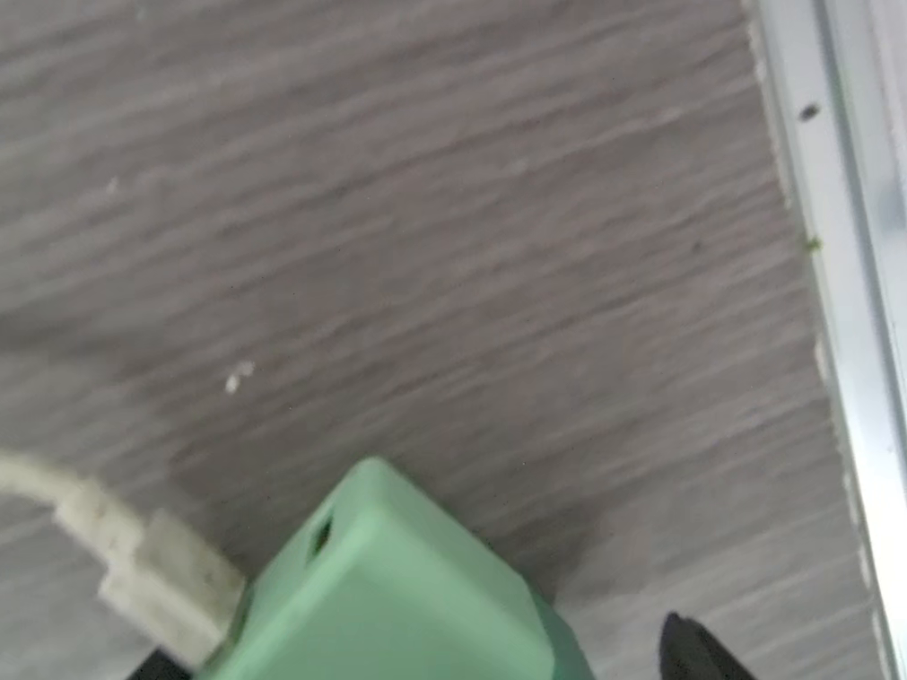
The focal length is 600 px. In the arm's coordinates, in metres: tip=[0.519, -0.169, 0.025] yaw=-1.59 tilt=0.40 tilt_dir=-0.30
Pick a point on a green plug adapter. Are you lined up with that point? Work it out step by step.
Green plug adapter: at (382, 658)
Going straight down, the gripper lands at: (451, 648)
Gap right in the image ≈ -0.011 m
Gap up in the image ≈ 0.012 m
Image right, in the arm's axes = (cos(yaw), sin(yaw)) = (cos(-1.59), sin(-1.59)) = (-0.019, -1.000)
Image up, in the arm's axes = (-sin(yaw), cos(yaw)) = (1.000, -0.019)
Move = gap right * image right + gap up * image up = -0.011 * (-0.019, -1.000) + 0.012 * (1.000, -0.019) = (0.012, 0.011) m
Target = tip + move = (0.519, -0.169) + (0.012, 0.011) = (0.531, -0.158) m
Length of the move = sqrt(0.012^2 + 0.011^2) = 0.016 m
Lined up (within 0.02 m)? 0.016 < 0.02, so yes
